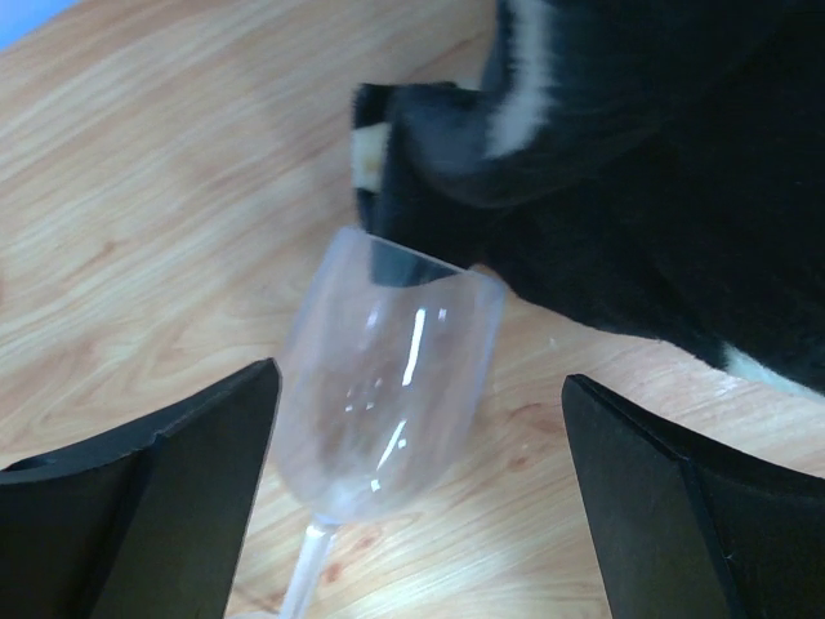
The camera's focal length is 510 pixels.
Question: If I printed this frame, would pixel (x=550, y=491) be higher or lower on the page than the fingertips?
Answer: lower

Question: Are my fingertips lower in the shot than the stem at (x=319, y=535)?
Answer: no

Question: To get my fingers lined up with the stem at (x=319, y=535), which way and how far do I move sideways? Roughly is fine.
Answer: 0.04 m to the left

